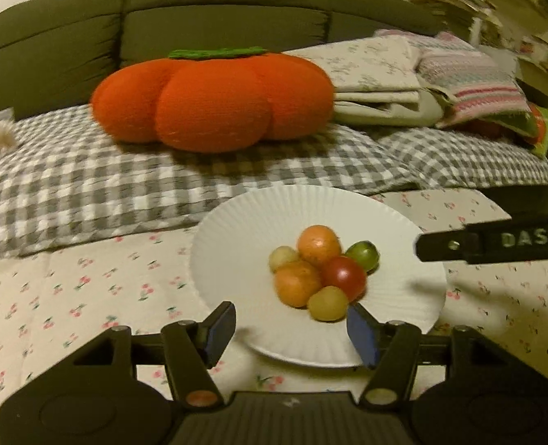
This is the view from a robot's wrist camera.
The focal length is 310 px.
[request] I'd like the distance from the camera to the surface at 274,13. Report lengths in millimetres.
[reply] Approx. 697 millimetres.
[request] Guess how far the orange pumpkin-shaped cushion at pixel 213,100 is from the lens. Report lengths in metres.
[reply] Approx. 0.293 metres.
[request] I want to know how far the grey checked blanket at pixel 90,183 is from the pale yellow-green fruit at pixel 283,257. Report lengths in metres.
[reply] Approx. 0.228 metres.
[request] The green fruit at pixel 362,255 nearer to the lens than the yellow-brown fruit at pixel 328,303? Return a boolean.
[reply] False
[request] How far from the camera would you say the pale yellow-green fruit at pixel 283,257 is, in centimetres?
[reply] Approx. 25.0 centimetres.
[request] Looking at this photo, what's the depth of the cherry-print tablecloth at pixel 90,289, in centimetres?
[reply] Approx. 23.7 centimetres.
